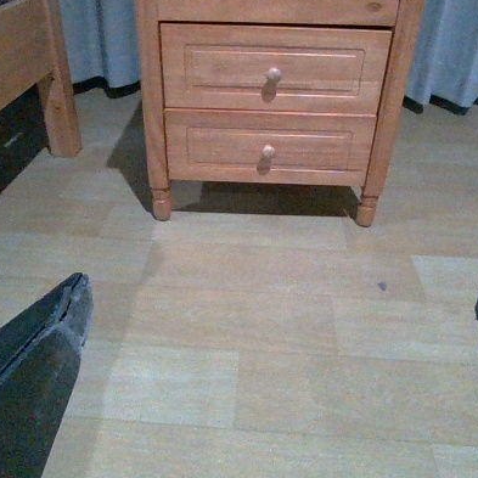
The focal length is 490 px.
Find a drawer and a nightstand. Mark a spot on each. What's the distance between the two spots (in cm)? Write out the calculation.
Drawer: pixel (219, 65), depth ≈ 80.1 cm
Nightstand: pixel (276, 51), depth ≈ 78.8 cm
Difference across the image ≈ 9.5 cm
Depth difference = 80.1 - 78.8 = 1.3 cm
Total distance = √(difference across the image² + depth difference²) = √(9.5² + 1.3²) = 9.6 cm
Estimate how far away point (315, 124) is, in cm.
84.7
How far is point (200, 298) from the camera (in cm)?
78.8
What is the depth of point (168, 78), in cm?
81.3
